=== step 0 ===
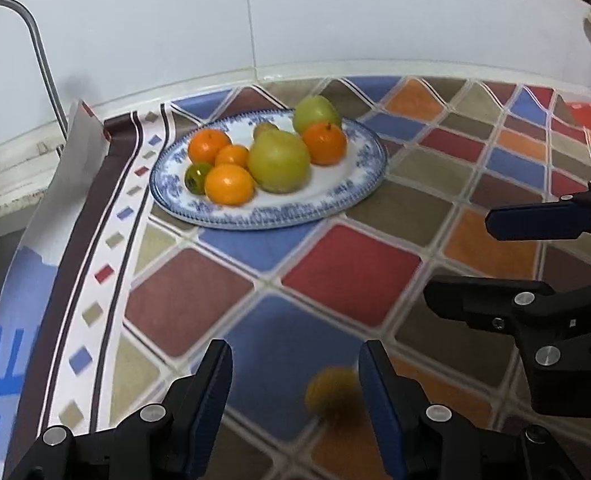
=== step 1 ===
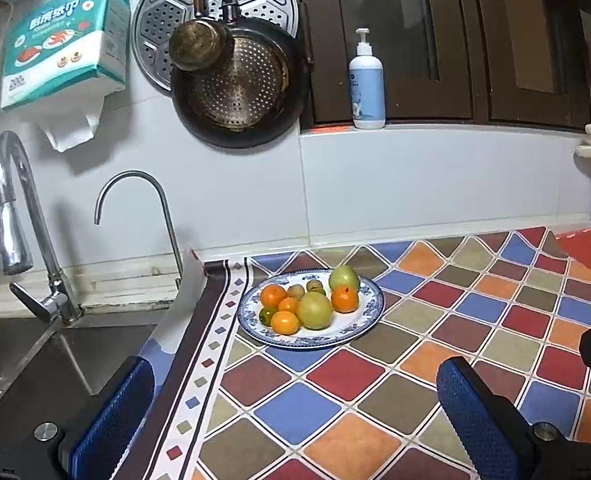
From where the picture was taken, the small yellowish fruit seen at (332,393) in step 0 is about 13.9 cm away.
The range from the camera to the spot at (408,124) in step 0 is 38.6 cm.
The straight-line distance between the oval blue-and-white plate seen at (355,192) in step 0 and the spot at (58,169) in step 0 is 27.1 cm.
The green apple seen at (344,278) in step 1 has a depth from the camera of 51.6 cm.
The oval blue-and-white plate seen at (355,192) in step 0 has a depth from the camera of 25.7 cm.
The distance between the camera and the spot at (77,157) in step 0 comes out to 30.0 cm.
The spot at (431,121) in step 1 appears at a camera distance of 63.3 cm.
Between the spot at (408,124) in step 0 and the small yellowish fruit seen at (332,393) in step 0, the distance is 34.4 cm.
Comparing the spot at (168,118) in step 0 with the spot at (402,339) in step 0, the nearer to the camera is the spot at (402,339) in step 0.
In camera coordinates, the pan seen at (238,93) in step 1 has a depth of 50.5 cm.
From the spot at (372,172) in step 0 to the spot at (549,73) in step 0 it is 52.3 cm.
